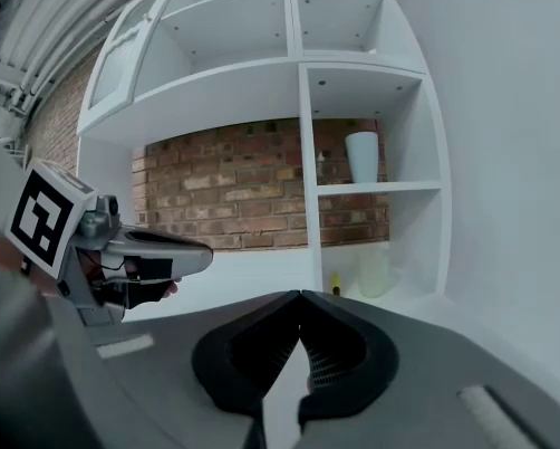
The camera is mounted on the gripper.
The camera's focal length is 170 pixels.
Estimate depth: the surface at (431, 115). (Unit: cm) Approximately 21.7 centimeters.
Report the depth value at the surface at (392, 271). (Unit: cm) I'd estimate 39.9 centimeters.
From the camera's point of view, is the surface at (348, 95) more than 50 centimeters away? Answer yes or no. No
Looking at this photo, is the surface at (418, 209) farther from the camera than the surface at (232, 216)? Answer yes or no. No
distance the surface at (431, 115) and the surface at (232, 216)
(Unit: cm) About 65.1 centimeters apart.
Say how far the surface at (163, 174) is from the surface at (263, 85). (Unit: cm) Best guess: 56.2 centimeters.
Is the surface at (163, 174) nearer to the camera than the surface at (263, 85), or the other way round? The surface at (263, 85), I think.
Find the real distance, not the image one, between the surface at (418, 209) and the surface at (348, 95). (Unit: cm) It comes to 32.3 centimeters.
